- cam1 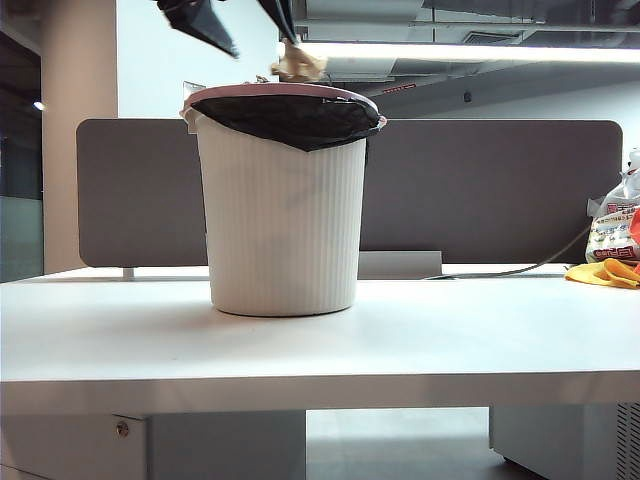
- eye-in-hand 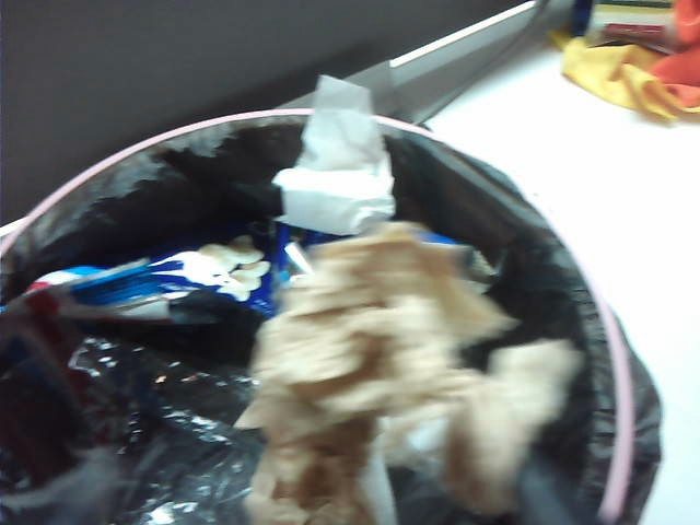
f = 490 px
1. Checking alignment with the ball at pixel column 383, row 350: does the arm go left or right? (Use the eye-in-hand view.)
right
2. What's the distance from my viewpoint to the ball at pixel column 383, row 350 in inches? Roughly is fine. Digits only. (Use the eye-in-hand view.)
5
